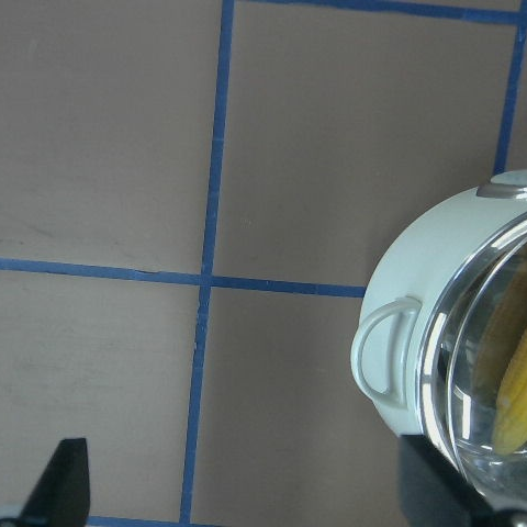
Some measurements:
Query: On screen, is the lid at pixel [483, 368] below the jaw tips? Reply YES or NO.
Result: NO
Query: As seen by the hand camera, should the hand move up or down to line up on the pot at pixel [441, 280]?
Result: up
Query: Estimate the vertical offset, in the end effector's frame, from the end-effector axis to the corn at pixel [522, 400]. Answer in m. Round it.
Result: 0.07 down
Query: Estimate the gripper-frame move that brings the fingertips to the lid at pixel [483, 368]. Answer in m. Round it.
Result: 0.22 to the right; 0.05 down; 0.25 forward
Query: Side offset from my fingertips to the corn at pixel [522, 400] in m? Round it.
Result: 0.23 to the right
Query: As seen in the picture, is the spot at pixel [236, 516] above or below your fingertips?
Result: below
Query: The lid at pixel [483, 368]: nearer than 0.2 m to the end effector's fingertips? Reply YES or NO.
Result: NO
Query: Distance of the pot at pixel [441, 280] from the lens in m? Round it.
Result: 0.32
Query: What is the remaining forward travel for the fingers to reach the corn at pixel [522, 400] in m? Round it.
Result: 0.21
